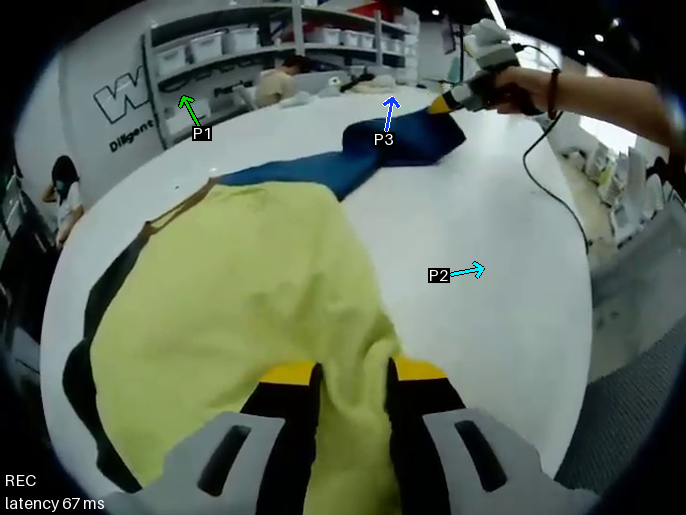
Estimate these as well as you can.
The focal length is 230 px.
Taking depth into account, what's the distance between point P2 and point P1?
107.6 inches

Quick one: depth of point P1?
56.1 inches

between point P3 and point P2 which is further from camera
Point P3

